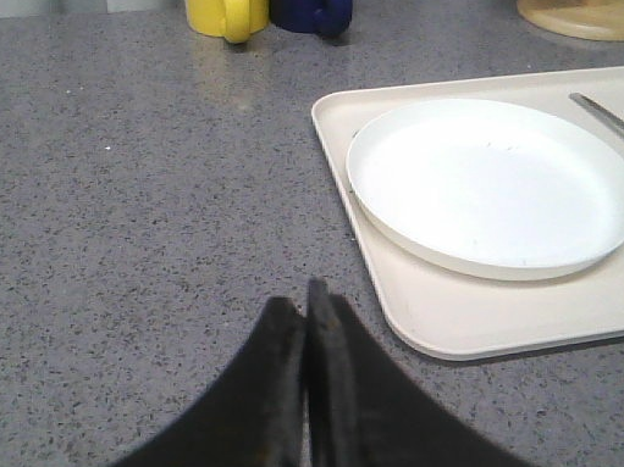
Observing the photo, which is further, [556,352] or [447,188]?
[447,188]

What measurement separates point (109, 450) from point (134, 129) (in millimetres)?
268

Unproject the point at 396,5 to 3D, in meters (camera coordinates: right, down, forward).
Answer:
(0.095, -0.258, 0.666)

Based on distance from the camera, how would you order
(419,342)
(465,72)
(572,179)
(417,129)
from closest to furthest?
(419,342) → (572,179) → (417,129) → (465,72)

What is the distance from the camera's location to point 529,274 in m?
0.336

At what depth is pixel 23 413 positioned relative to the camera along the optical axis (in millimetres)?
279

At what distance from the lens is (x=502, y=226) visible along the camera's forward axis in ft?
1.231

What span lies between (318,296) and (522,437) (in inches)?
7.79

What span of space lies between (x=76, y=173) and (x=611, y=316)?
34.8cm

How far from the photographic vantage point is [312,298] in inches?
4.67

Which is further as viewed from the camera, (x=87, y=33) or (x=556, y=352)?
(x=87, y=33)

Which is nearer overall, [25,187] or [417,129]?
[25,187]

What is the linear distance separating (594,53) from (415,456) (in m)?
0.604

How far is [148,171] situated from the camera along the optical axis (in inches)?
16.60

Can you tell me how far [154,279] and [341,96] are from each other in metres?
0.231

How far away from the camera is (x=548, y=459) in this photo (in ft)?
0.878

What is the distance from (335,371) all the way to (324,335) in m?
0.011

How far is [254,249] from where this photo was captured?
0.363 metres

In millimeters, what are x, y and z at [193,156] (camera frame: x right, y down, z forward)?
(-87, -57, 437)

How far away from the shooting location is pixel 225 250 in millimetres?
362

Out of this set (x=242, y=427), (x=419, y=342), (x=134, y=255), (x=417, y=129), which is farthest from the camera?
(x=417, y=129)

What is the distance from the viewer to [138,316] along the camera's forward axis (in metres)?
0.322

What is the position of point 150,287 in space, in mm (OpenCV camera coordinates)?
(-91, 30, 338)
